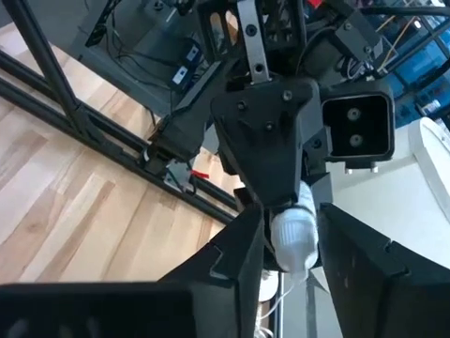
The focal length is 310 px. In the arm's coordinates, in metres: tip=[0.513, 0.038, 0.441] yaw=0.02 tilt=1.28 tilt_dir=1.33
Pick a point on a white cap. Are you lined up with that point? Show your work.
White cap: pixel (294, 236)
Where the gripper would land, going straight down: (292, 222)
Gap right in the image ~ 0.001 m
Gap up in the image ~ -0.005 m
Image right, in the arm's axes = (cos(yaw), sin(yaw)) = (cos(0.02), sin(0.02)) = (1.000, 0.020)
Image up, in the arm's axes = (-sin(yaw), cos(yaw)) = (-0.020, 1.000)
Move = gap right * image right + gap up * image up = 0.001 * (1.000, 0.020) + (-0.005) * (-0.020, 1.000) = (0.001, -0.005) m
Target = tip + move = (0.513, 0.038) + (0.001, -0.005) = (0.514, 0.033) m
Length of the move = sqrt(0.001**2 + (-0.005)**2) = 0.005 m
Lined up (within 0.02 m)? 0.005 < 0.02, so yes
